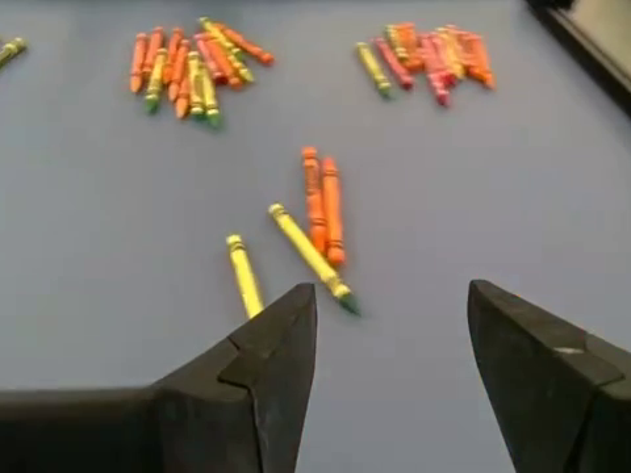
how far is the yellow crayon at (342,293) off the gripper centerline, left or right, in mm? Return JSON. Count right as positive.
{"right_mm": -15}
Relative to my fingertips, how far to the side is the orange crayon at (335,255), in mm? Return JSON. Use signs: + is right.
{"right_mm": -19}
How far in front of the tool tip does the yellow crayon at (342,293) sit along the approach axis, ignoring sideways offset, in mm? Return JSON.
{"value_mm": 112}
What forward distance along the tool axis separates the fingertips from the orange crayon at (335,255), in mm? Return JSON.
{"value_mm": 132}
